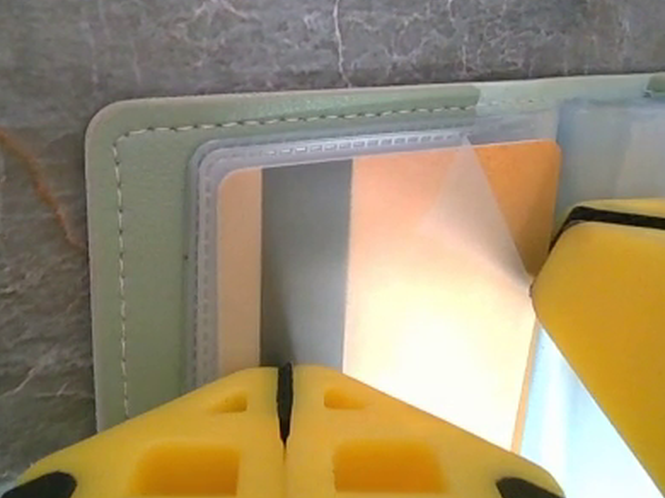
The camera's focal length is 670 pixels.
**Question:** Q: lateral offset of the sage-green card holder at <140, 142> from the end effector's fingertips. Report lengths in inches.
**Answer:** 0.7 in to the left.

